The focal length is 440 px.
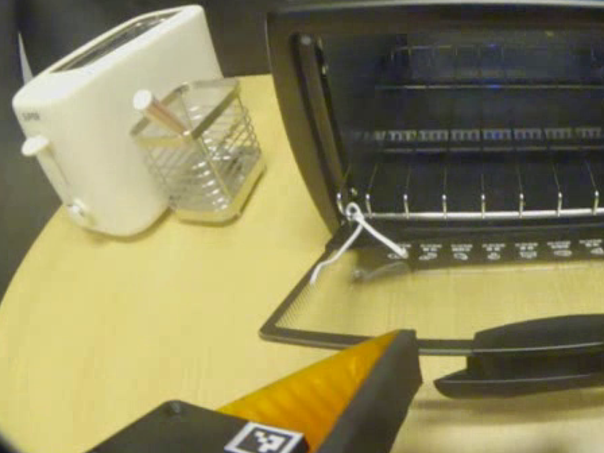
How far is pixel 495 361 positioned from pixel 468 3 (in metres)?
0.167

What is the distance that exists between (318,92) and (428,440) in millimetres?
217

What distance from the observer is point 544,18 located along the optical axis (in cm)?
13.7

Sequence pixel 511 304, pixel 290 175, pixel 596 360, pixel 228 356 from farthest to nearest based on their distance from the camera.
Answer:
pixel 290 175 → pixel 228 356 → pixel 511 304 → pixel 596 360

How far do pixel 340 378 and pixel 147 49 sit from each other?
34.6 cm

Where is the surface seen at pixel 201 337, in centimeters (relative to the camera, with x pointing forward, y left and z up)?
(30.0, 8.0, -9.0)

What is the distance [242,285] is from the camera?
32.6 cm

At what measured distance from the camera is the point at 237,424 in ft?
0.309

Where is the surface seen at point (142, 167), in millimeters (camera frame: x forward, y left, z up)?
(370, 149, 48)

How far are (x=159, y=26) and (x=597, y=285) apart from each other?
0.437m

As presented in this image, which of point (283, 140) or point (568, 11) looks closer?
point (568, 11)

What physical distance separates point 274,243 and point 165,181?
10.9 centimetres

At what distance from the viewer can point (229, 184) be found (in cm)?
37.0

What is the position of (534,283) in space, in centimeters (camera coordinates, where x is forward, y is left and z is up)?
(23.9, -13.9, -4.6)

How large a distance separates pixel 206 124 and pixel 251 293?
0.141 metres

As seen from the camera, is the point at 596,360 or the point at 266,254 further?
the point at 266,254

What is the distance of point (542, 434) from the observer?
179 mm

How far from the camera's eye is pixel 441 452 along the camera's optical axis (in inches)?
7.66

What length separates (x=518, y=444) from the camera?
181 mm

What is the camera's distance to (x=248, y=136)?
394 millimetres

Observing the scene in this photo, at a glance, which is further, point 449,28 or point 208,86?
point 208,86

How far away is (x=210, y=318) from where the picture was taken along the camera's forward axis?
1.017 ft

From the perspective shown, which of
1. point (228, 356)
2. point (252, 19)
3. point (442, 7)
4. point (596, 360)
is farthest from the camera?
point (252, 19)
